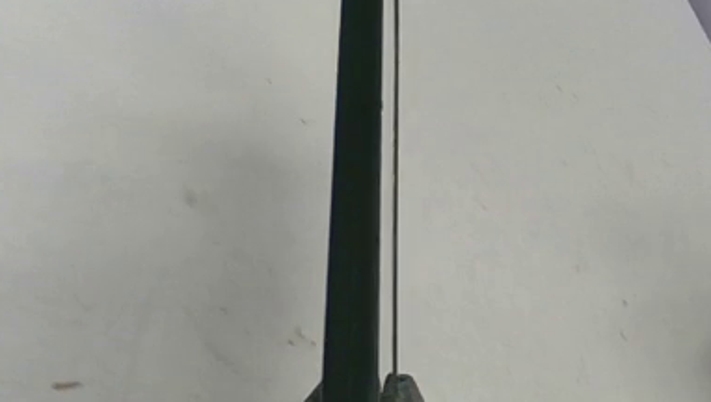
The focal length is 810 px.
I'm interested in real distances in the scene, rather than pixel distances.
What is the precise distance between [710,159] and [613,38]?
145 millimetres

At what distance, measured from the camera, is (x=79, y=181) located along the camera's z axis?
0.431 meters

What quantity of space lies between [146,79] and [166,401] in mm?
195

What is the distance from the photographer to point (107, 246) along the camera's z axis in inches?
16.50

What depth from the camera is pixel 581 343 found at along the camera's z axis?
540 mm

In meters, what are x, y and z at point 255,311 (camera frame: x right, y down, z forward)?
(-0.053, 0.061, 0.438)

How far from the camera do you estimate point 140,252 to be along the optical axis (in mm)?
425

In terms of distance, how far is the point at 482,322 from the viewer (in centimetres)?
50.9

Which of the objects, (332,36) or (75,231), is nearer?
(75,231)

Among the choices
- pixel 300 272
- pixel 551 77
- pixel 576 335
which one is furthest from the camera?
pixel 551 77

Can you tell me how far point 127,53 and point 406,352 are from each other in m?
0.239

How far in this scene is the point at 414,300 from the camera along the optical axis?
0.493m

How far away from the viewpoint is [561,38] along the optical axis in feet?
2.364

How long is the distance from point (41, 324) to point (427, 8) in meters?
0.396

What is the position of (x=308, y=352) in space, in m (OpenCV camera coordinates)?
(-0.025, 0.084, 0.439)

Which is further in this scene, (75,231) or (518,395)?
(518,395)

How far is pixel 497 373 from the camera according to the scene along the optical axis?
49.4 centimetres

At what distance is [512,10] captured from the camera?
0.706 m

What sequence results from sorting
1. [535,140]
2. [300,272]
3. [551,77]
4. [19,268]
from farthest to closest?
[551,77] > [535,140] > [300,272] > [19,268]

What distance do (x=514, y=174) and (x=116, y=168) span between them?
0.951 ft

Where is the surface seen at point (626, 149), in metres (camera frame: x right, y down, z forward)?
(0.232, -0.043, 0.683)

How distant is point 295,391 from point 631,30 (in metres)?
0.542

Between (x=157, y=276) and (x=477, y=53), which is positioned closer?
(x=157, y=276)
